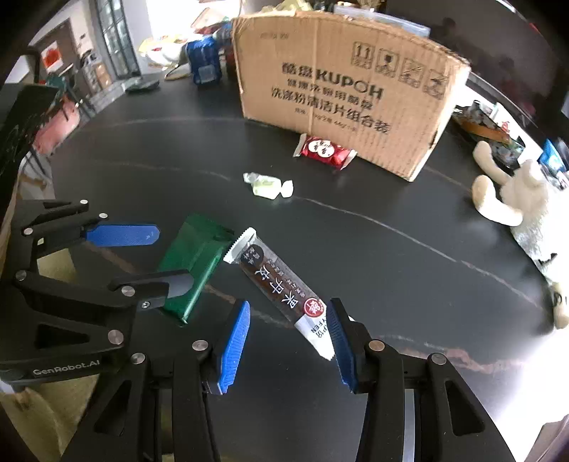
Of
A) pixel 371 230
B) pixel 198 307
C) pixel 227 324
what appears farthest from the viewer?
pixel 371 230

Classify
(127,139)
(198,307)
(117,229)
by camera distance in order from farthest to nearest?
(127,139) > (198,307) > (117,229)

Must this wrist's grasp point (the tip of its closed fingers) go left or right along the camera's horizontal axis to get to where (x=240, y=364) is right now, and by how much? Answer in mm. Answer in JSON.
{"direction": "left", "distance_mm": 35}

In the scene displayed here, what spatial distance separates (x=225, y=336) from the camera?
8.7 cm

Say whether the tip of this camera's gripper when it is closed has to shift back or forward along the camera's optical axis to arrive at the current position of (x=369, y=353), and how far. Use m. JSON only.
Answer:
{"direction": "back", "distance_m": 0.056}

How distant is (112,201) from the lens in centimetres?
21.0

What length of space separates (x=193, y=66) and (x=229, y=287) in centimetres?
42.8

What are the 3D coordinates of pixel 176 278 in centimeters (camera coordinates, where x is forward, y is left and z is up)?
(11.5, 6.5, -2.0)

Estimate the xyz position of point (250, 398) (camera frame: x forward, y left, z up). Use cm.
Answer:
(12.9, 2.7, -11.1)

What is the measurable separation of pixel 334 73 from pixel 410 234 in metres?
0.17

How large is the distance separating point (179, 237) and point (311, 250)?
4.54 inches

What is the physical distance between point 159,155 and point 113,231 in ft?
0.58

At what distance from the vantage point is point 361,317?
155 mm

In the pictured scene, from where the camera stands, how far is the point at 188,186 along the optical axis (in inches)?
8.40

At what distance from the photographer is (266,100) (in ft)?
0.72

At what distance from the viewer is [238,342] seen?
0.09 metres

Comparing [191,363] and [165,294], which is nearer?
[191,363]

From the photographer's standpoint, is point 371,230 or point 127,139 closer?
point 371,230

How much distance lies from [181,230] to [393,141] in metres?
0.22

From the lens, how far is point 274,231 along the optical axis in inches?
7.40

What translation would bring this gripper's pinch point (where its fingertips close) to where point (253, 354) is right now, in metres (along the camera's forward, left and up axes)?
(0.015, 0.026, -0.043)

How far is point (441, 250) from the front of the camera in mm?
179

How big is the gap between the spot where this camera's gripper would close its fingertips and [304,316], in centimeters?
2.0

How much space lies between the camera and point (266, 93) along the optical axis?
21.0 centimetres

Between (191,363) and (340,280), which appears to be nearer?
(191,363)

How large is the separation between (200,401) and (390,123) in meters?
0.23

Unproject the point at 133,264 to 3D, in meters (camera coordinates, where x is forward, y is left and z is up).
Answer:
(0.173, 0.150, -0.019)
